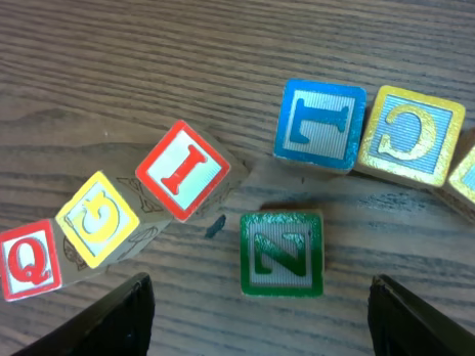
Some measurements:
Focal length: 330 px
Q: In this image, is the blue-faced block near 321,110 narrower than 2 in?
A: yep
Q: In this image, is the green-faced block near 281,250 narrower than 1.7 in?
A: yep
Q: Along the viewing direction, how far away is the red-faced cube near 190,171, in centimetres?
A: Around 12.7 cm.
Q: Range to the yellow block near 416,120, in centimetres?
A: It's roughly 11.2 cm from the lens.
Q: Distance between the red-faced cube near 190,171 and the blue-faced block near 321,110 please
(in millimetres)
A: My estimate is 54 mm.
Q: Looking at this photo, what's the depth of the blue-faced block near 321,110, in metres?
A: Its depth is about 0.118 m.
